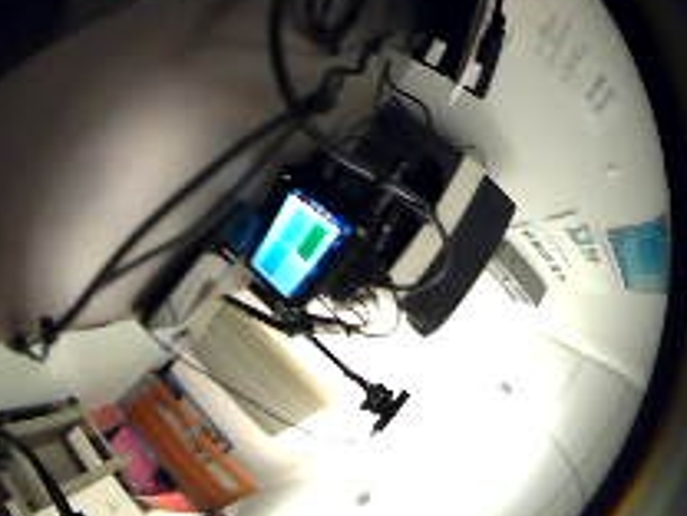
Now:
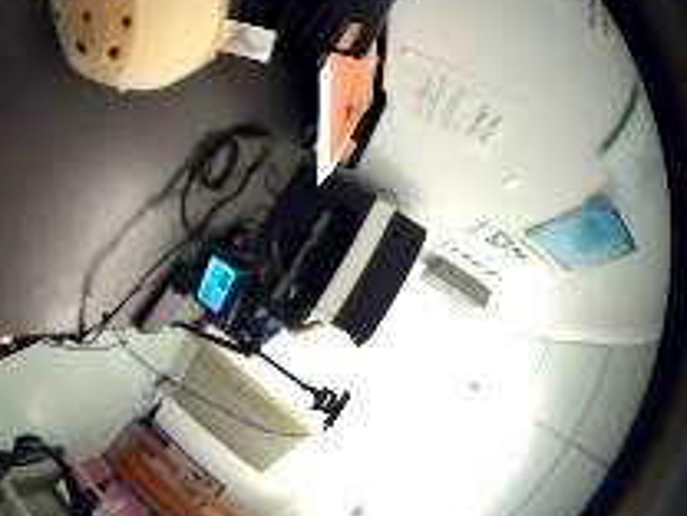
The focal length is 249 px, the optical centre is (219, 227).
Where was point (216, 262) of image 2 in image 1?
[297, 205]
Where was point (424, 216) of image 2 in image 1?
[510, 189]
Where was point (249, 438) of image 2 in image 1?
[262, 400]
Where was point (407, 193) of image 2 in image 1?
[501, 156]
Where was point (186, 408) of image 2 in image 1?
[203, 364]
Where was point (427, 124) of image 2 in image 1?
[547, 69]
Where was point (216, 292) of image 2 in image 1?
[289, 261]
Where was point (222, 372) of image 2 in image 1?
[245, 331]
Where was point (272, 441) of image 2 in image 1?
[286, 408]
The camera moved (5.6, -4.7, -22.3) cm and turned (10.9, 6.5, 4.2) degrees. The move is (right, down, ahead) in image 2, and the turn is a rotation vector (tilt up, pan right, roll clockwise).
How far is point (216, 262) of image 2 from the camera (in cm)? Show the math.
Same point in image 1: (297, 205)
Lens distortion: small
With the camera's turn undone = (297, 205) rotated by (-10.9, -6.5, -4.2) degrees = (267, 248)
Shift in x = 267 − 216 = 51 px
Pixels from centre = 267 − 219 = 48 px
Depth = (focal length × move right − pixels from centre × move ahead) / shift = (249 × 5.6 − 48 × (-22.3)) / 51 = (1394.4 − (-1070.4)) / 51 = 2464.8 / 51 = 48.3 cm
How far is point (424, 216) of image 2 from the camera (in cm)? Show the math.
Same point in image 1: (510, 189)
Lens distortion: too large to triangulate
Depth ≈ 86.1 cm
